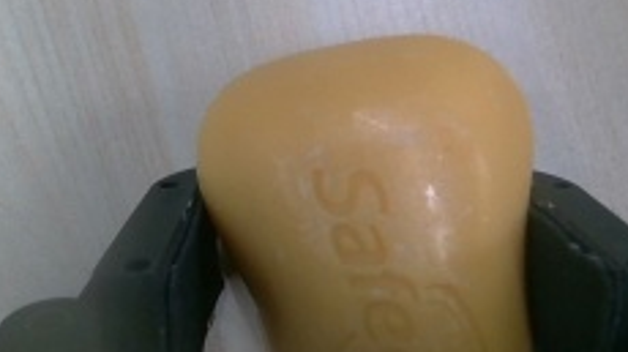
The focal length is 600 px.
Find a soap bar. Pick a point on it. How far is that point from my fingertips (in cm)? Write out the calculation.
Where the fingertips would meet: at (351, 211), depth ≈ 11.2 cm
Soap bar: at (364, 145), depth ≈ 7.3 cm
Ahead = object depth - fingertip depth = 7.3 - 11.2 = -3.9 cm
Right of the fingertips ≈ -0.1 cm
Down from the fingertips ≈ -1.0 cm
Total distance = sqrt(ahead^2 + right^2 + down^2) = sqrt((-3.9)^2 + (-0.1)^2 + (-1.0)^2) = 4.0 cm
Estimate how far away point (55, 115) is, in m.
0.111
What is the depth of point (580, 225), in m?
0.076
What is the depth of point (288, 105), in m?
0.076
